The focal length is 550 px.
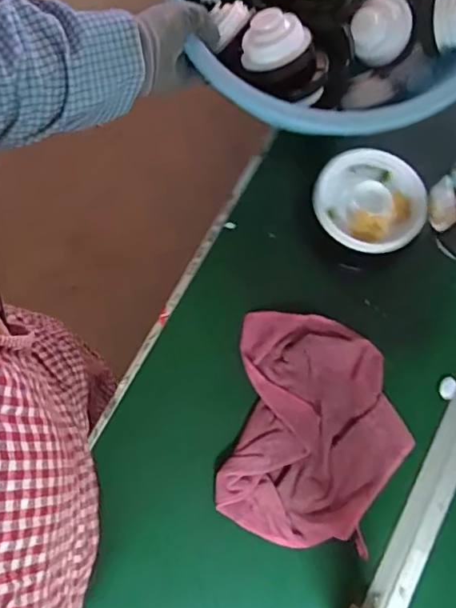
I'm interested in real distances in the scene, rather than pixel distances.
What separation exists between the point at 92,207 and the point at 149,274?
10.13 inches

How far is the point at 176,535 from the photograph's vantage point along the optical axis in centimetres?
66.8

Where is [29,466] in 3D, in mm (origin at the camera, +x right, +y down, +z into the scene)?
(-107, 87, 293)

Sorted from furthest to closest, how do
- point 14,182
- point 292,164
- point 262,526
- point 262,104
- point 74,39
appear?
point 14,182, point 292,164, point 262,526, point 262,104, point 74,39

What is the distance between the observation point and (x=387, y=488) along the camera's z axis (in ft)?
2.12

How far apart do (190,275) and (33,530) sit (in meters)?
0.41

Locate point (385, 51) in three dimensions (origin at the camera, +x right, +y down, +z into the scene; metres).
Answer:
(0.172, -0.279, 0.602)

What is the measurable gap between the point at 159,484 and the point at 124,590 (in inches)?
4.71

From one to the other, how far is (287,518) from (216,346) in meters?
0.23

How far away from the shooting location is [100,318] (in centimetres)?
155.6

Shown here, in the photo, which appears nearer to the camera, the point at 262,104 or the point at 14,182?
the point at 262,104

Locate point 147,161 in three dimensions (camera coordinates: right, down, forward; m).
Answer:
(-0.236, -0.419, 1.567)

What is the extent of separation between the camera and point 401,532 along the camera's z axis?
0.62m

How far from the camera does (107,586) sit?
64.9 cm

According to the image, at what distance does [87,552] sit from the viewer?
16.47 inches

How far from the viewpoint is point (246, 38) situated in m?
0.56

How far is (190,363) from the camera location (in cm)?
73.0

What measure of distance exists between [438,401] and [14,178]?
128.4cm

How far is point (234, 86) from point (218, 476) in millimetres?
414

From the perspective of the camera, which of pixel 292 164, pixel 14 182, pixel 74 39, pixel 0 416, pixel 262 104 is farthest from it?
pixel 14 182

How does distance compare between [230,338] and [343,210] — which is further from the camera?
[230,338]

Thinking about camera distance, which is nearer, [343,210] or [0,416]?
[0,416]

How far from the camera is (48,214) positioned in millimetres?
1542
